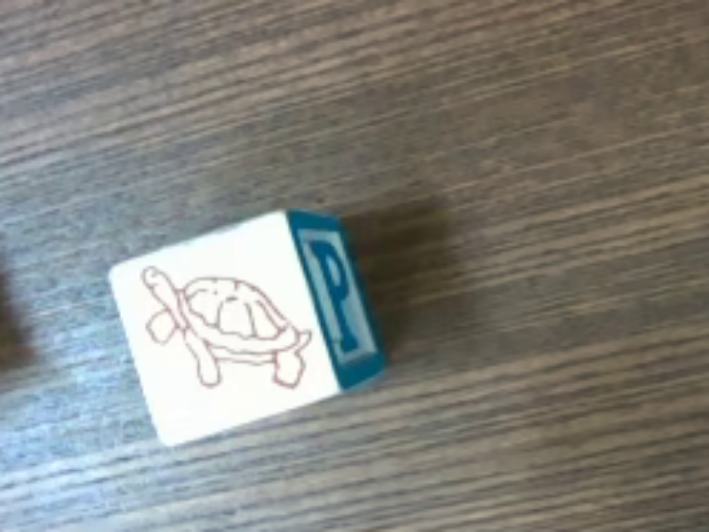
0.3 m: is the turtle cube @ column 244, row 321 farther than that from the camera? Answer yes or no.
no
